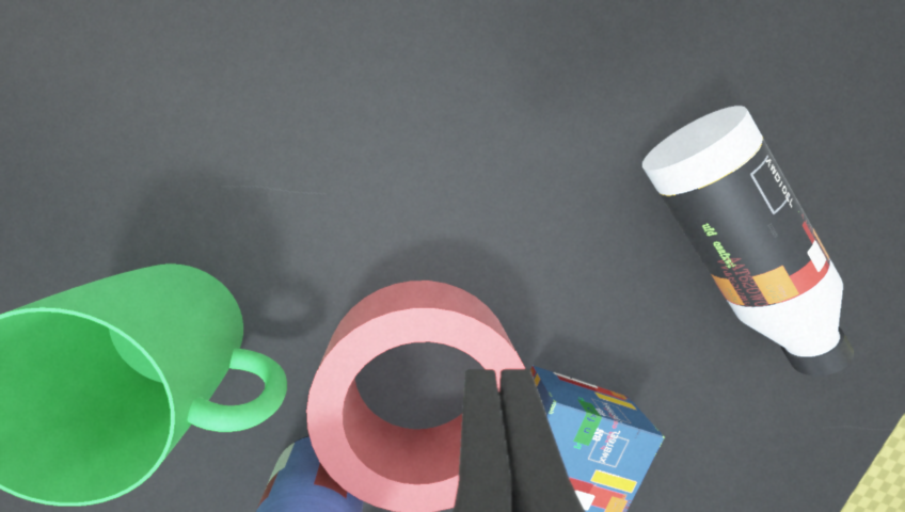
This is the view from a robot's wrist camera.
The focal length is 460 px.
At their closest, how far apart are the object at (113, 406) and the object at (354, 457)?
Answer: 1 cm.
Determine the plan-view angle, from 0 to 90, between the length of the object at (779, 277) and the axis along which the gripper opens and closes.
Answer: 53°.
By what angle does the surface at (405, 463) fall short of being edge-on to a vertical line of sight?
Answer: 0°.
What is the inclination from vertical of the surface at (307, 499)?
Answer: 0°.
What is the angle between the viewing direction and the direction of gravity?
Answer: 13°.
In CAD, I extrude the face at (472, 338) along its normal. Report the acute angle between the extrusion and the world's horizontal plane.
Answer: 90°.
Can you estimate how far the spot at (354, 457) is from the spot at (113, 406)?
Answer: 12 cm.
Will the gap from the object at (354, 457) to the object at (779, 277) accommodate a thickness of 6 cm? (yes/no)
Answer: Yes.
